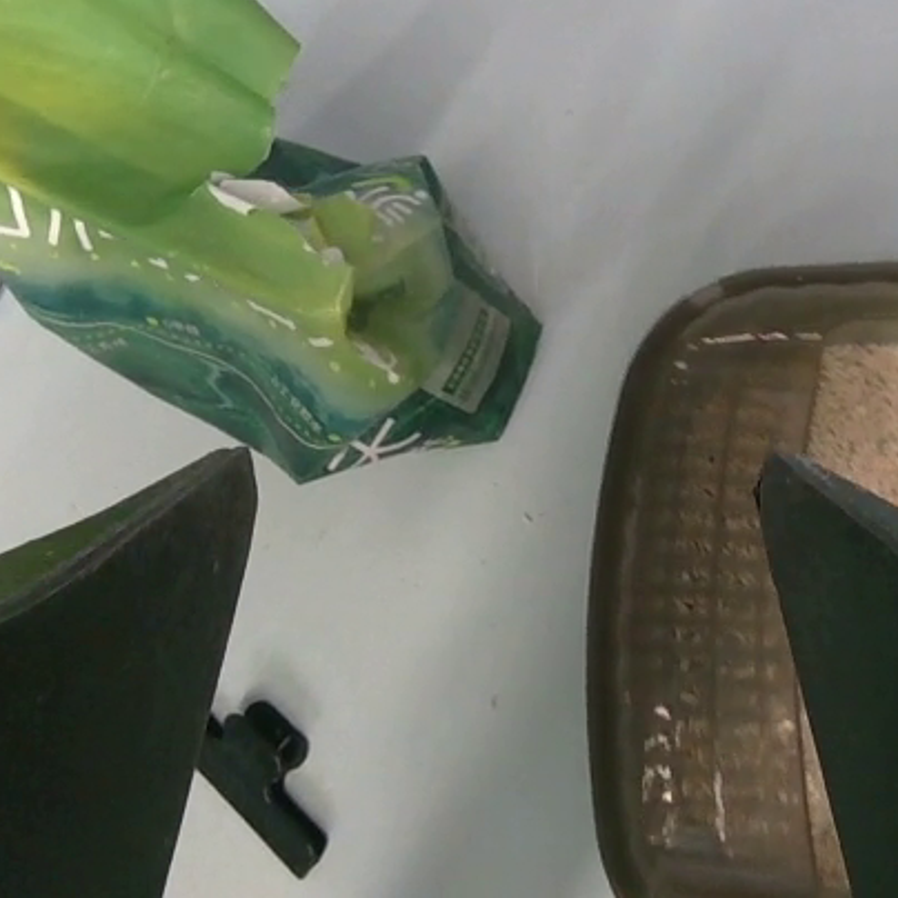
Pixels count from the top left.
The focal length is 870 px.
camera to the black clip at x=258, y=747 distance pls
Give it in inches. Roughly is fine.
Close to 15 in.
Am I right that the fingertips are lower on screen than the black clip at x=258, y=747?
No.
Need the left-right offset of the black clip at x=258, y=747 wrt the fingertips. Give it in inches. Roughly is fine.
4 in to the left to line up with the black clip at x=258, y=747.
